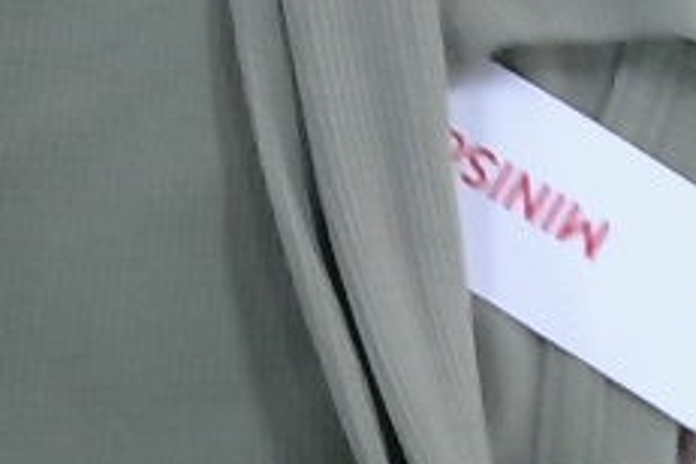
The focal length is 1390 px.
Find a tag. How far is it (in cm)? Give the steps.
Location: (592, 239)
Endpoints: (534, 327), (644, 154)
Apparent size = √((644 − 534)² + (327 − 154)²) = 205 px
True size ≈ 3.9 cm
Depth = focal length × true size ÷ apparent size = 1390 × 3.9 ÷ 205 = 26.4 cm
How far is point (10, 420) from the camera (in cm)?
23.0
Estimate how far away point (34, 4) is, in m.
0.247
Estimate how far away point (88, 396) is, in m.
0.233
